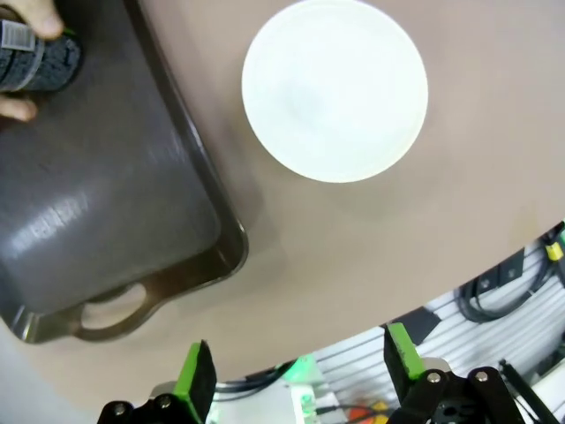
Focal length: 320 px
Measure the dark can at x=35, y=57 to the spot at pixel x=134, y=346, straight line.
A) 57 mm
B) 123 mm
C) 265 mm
C

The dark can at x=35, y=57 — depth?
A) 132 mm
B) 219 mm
A

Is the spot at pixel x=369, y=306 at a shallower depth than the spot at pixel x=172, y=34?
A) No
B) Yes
A

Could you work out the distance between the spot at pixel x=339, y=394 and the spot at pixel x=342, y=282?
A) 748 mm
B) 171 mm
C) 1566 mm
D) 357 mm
D

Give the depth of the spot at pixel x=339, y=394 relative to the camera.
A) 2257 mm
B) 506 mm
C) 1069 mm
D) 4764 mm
B

